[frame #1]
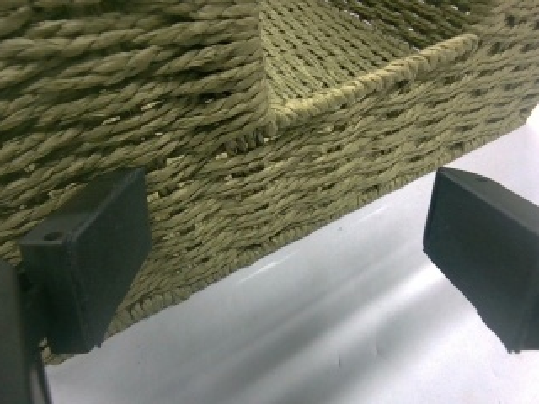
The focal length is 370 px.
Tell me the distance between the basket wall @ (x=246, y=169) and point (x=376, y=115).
About 5.1 cm apart.
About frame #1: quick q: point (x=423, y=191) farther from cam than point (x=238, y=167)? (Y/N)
Y.
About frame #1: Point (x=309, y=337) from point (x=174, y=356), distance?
Looks like 4.8 cm.
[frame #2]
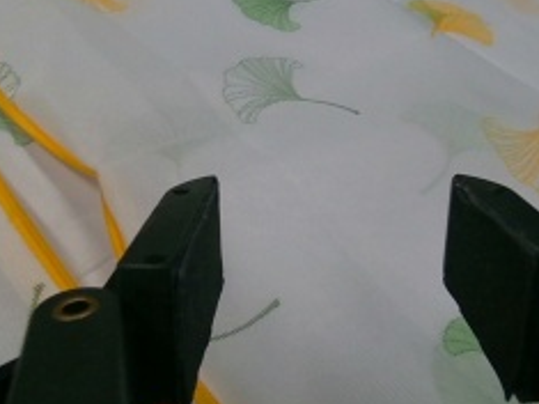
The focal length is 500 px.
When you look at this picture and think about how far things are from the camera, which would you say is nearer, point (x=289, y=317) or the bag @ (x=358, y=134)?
Point (x=289, y=317) is the nearer one.
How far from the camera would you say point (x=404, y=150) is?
About 23.1 cm.
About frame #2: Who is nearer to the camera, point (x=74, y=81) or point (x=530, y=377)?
I'd say point (x=530, y=377).
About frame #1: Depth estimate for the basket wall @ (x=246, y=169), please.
About 11.5 cm from the camera.
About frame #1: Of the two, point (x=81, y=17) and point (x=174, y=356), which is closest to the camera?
It's point (x=81, y=17).
